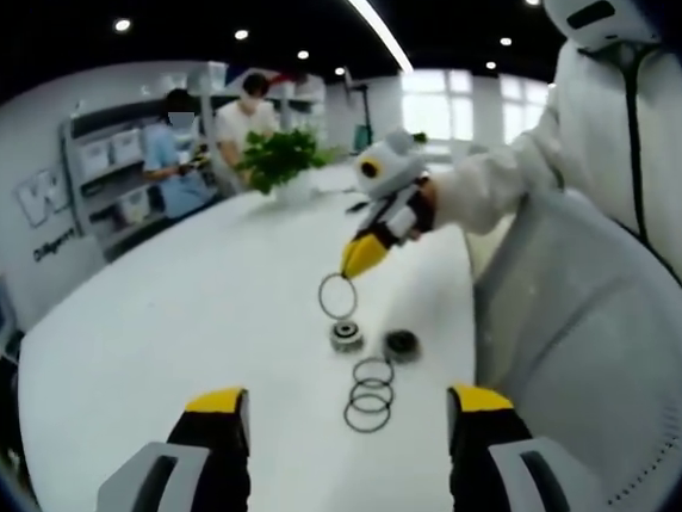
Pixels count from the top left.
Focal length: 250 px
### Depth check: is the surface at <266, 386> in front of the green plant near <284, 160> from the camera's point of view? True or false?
True

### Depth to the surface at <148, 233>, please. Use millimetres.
About 2021 mm

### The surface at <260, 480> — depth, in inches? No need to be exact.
About 6 in

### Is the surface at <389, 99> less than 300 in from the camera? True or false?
True

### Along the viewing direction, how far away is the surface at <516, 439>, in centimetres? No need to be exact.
About 5 cm

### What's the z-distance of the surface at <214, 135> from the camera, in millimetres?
About 2069 mm

